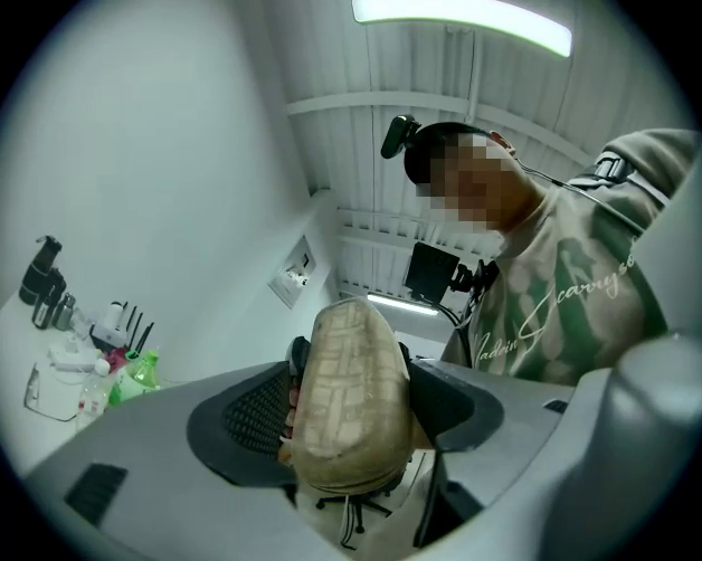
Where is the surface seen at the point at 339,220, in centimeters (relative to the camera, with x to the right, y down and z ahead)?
(-15.7, -80.3, 219.6)

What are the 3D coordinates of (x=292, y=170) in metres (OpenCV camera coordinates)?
(-0.547, -1.031, 1.377)

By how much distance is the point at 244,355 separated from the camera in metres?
1.136

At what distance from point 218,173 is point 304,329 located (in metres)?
1.771

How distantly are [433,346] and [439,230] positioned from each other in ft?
10.205

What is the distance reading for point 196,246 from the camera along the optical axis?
2.570ft

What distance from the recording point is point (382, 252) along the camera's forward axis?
240.7cm

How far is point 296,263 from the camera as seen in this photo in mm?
1527

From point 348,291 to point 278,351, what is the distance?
2.145 metres

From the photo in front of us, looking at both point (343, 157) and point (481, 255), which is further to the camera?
point (481, 255)

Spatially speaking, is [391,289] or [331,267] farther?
[391,289]

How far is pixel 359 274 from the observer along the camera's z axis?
310.9 cm

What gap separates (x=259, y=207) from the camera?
3.830 ft

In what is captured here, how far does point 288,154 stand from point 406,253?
168.9 centimetres

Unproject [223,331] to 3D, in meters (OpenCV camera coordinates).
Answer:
(-0.901, 0.359, 1.003)

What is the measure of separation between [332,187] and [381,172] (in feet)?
1.980

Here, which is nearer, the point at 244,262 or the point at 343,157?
the point at 244,262

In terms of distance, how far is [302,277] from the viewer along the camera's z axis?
66.18 inches

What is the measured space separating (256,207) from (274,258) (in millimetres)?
426

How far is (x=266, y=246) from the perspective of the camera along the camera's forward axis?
1.332 meters

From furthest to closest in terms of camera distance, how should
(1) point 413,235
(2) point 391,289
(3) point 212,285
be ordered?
(2) point 391,289, (1) point 413,235, (3) point 212,285

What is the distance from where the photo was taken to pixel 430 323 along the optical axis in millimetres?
3310

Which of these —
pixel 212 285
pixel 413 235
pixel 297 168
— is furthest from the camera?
pixel 413 235
